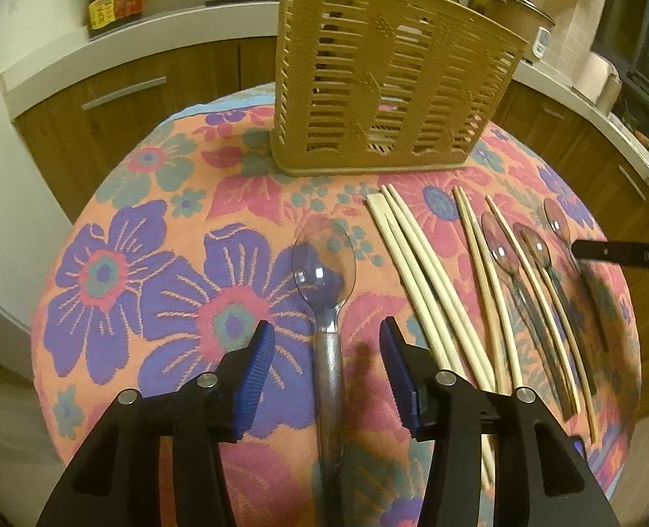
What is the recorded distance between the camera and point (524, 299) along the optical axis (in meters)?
0.16

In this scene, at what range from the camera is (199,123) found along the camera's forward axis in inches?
8.85

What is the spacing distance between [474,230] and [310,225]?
0.12 m

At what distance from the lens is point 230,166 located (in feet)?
0.64

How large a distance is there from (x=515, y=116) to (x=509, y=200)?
520mm

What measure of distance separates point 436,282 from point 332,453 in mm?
112

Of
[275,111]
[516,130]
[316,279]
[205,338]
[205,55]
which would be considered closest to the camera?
[205,338]

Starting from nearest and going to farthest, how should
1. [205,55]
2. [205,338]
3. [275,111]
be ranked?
[205,338]
[275,111]
[205,55]

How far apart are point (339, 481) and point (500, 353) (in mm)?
115

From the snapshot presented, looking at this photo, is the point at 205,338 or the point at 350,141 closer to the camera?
the point at 205,338

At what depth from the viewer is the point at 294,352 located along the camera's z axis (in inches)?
5.13

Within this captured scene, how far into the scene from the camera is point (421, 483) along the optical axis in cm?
9.8

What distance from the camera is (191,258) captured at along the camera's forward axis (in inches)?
5.87

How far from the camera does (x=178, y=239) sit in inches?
6.08

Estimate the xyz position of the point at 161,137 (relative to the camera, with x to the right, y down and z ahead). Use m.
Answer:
(-0.153, -0.117, 0.208)

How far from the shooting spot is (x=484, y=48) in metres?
0.12

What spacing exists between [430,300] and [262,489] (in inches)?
5.22

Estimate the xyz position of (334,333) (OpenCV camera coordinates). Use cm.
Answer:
(0.5, 3.4, 13.4)

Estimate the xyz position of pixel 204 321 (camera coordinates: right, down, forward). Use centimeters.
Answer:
(-6.1, 3.0, 13.1)

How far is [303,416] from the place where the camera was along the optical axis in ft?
0.37

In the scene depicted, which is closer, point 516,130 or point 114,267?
point 114,267

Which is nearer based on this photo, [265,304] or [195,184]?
[265,304]

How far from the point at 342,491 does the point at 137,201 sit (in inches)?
8.60
